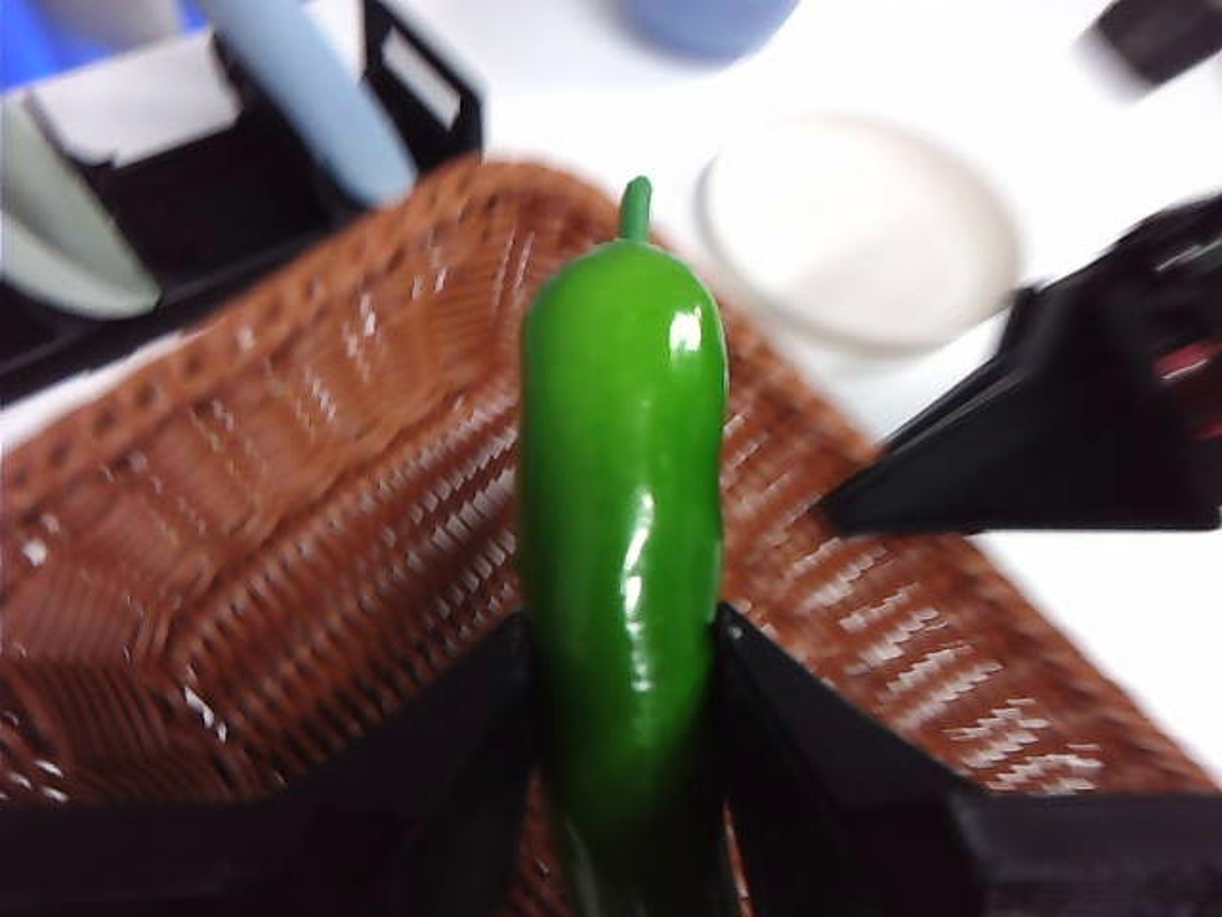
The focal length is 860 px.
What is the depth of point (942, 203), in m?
0.564
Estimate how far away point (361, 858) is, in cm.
6.4
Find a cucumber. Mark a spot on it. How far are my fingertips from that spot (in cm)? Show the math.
Where the fingertips would meet: at (625, 635), depth ≈ 13.3 cm
Cucumber: at (625, 575), depth ≈ 10.4 cm
Ahead = object depth − fingertip depth = 10.4 − 13.3 = -2.9 cm
Right of the fingertips ≈ 0.0 cm
Down from the fingertips ≈ -1.3 cm
Total distance = √(ahead² + right² + down²) = √((-2.9)² + 0.0² + (-1.3)²) = 3.2 cm
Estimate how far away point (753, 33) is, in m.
0.594
